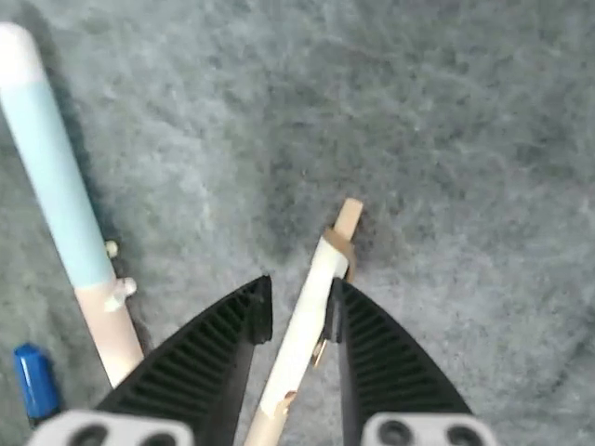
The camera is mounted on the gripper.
(1) Compute the depth of the slim tan pencil at column 311, row 308 in camera coordinates. (Unit: millimeters)
Solution: 132 mm
(2) What's the depth to the point at column 238, row 155, in millimeters?
Solution: 123 mm
(3) From where the camera is, is the point at column 121, row 314 the more distant one compared to the point at column 204, row 334? Yes or no?
Solution: yes
(4) How far is the point at column 355, row 137 from me, looking through this camera, in millimeters?
Solution: 119 mm
(5) Depth of the point at column 89, row 222 from the viewer, in millimeters?
Solution: 125 mm
